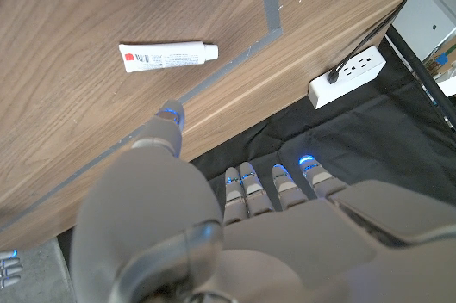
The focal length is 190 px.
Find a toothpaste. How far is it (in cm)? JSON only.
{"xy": [153, 56], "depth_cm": 23.5}
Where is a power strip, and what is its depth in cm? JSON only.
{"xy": [362, 68], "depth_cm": 41.9}
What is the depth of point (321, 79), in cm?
45.0
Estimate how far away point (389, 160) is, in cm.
51.1
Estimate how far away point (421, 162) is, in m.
0.484
